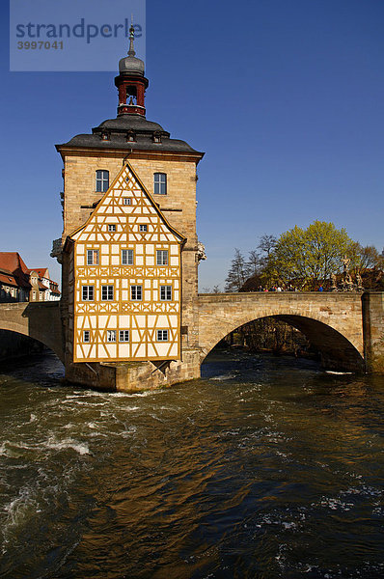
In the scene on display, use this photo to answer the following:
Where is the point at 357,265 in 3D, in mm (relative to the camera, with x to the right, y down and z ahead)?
(15951, -2279, 39125)

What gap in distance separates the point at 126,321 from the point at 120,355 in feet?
5.16

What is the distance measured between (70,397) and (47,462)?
312 inches

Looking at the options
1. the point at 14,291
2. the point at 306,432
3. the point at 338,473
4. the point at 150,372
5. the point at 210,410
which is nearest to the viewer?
the point at 338,473

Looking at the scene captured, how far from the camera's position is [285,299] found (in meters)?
24.3

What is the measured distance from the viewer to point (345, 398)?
19.0 meters

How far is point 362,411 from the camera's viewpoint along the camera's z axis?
53.6ft

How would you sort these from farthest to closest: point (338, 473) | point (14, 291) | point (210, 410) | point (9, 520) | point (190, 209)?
point (14, 291) > point (190, 209) > point (210, 410) > point (338, 473) > point (9, 520)

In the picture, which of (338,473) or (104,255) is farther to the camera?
(104,255)

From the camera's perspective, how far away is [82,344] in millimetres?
18453

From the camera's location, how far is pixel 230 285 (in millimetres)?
50469

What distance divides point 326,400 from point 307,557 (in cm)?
1230

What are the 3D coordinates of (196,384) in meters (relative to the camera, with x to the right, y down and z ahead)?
(0.23, 4.95, 21.16)

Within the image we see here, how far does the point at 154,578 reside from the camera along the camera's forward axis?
6102mm

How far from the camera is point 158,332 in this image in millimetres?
19078

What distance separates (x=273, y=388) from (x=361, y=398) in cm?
424

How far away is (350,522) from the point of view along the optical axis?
7832 millimetres

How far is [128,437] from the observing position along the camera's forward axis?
1271cm

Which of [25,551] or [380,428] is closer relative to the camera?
[25,551]

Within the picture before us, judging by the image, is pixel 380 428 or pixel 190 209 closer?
pixel 380 428

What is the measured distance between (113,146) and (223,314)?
1095 cm

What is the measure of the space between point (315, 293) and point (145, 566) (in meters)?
20.8

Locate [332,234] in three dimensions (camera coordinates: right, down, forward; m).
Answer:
(12.31, -4.78, 35.59)
